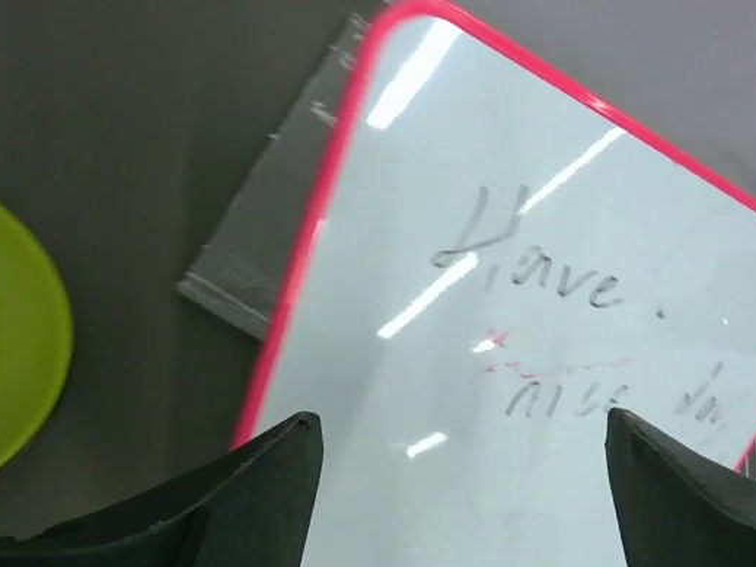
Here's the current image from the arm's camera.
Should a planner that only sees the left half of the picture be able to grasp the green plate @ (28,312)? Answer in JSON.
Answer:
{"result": "yes"}
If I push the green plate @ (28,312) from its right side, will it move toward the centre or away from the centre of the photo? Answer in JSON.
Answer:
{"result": "away from the centre"}
